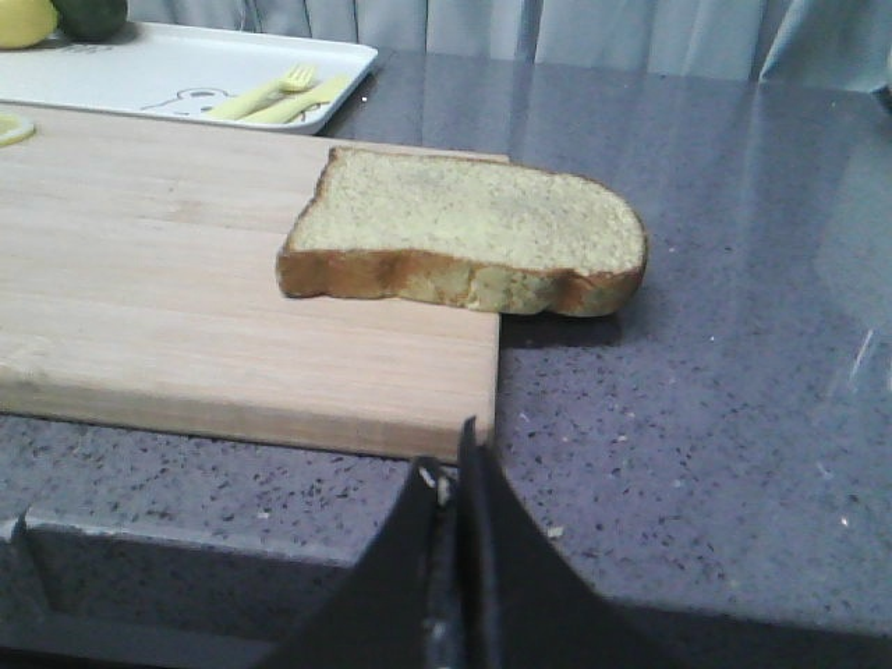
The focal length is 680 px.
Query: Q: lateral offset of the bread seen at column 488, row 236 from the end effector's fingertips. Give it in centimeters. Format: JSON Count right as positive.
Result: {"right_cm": 1.4}
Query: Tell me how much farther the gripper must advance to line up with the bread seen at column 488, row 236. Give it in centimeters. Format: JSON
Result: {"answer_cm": 16.8}
